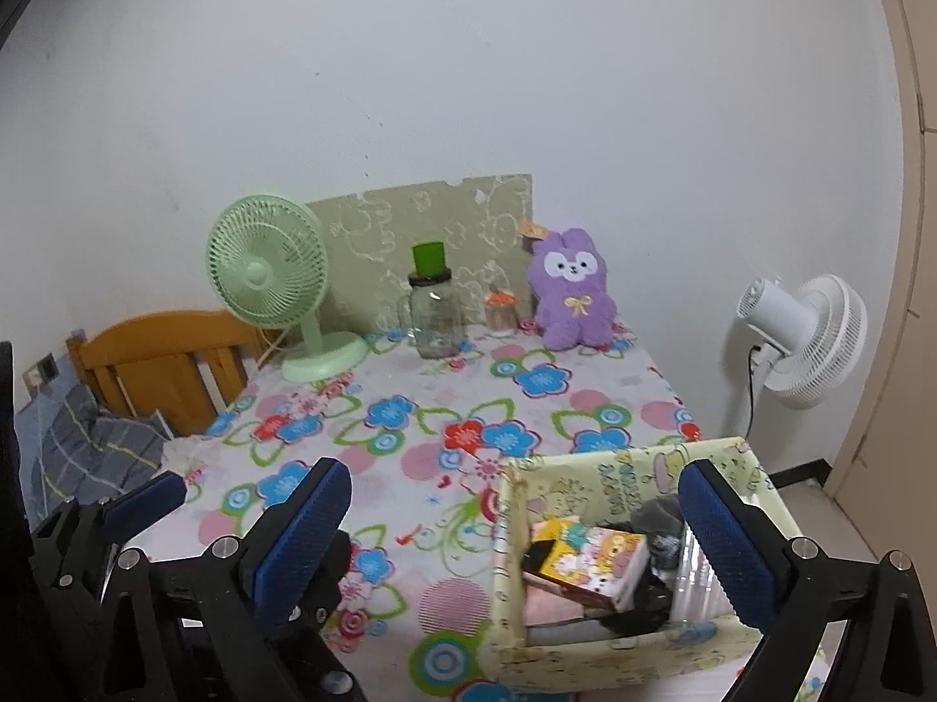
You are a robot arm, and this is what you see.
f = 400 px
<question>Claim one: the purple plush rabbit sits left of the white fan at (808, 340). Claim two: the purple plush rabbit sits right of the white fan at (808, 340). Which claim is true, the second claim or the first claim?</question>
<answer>the first claim</answer>
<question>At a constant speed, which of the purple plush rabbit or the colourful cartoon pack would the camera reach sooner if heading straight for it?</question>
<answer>the colourful cartoon pack</answer>
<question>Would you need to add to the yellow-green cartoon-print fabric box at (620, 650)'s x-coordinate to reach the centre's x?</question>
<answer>no</answer>
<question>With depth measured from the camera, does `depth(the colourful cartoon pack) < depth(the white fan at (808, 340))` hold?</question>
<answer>yes</answer>
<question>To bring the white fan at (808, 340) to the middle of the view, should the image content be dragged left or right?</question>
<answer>left</answer>
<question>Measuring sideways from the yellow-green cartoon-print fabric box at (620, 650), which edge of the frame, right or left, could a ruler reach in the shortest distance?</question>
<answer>right</answer>
